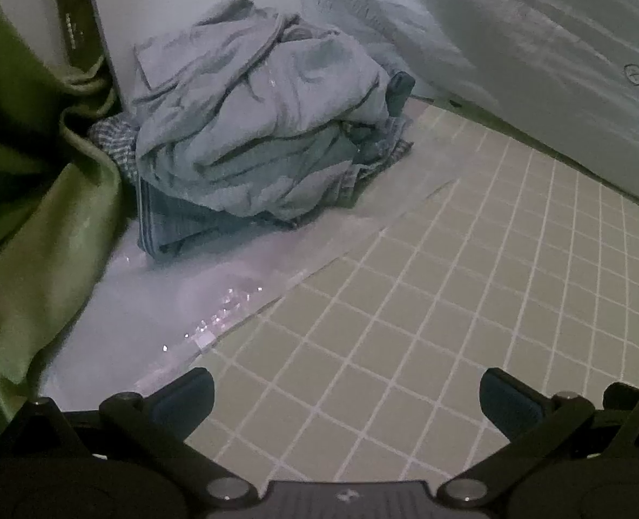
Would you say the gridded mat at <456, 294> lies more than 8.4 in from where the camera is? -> Yes
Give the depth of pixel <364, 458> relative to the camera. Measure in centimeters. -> 24.2 cm
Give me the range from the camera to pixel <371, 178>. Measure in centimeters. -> 45.0 cm
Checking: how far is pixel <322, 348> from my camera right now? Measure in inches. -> 11.9 in
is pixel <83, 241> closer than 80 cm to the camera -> Yes
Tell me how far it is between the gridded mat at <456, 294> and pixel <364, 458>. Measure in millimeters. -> 164 mm
